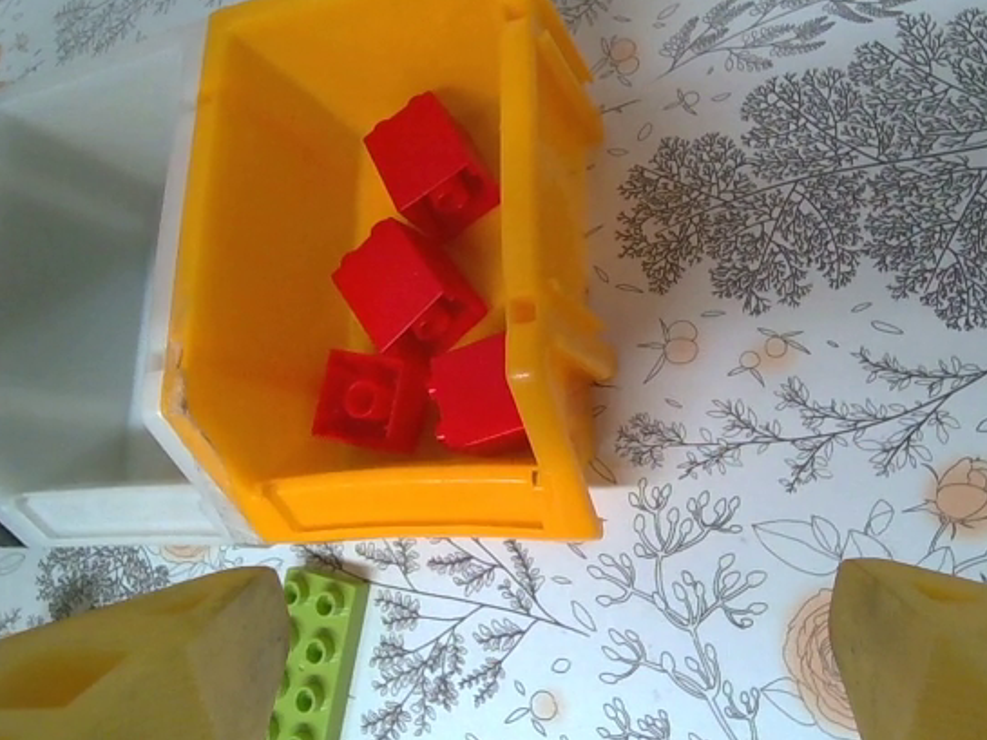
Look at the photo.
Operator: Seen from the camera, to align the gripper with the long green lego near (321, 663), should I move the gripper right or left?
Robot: Left
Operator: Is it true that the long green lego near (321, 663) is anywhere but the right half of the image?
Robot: Yes
